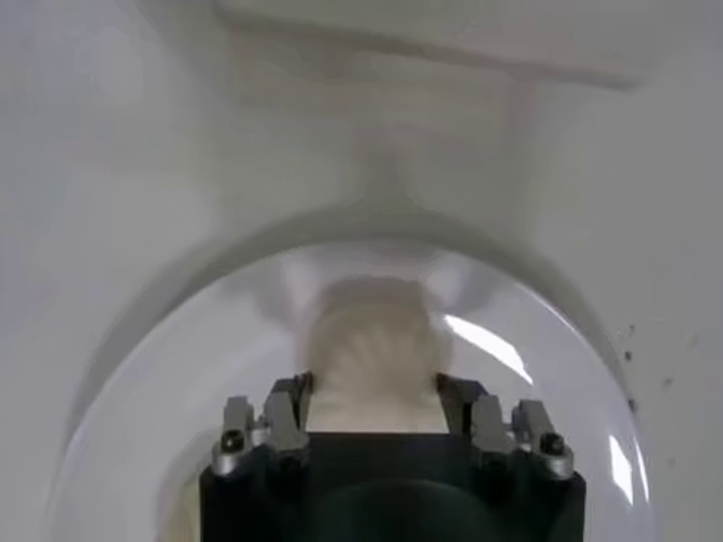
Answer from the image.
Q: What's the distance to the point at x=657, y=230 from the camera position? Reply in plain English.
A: Seen from the camera, the point at x=657, y=230 lies at a depth of 30.0 cm.
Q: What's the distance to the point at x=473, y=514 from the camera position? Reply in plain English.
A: Seen from the camera, the point at x=473, y=514 lies at a depth of 12.4 cm.
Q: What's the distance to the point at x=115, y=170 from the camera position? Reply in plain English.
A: Seen from the camera, the point at x=115, y=170 lies at a depth of 25.3 cm.
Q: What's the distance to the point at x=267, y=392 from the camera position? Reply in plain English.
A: Seen from the camera, the point at x=267, y=392 lies at a depth of 25.3 cm.
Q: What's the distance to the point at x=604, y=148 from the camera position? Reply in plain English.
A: Seen from the camera, the point at x=604, y=148 lies at a depth of 29.5 cm.
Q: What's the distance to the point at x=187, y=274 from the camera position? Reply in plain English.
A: Seen from the camera, the point at x=187, y=274 lies at a depth of 25.7 cm.
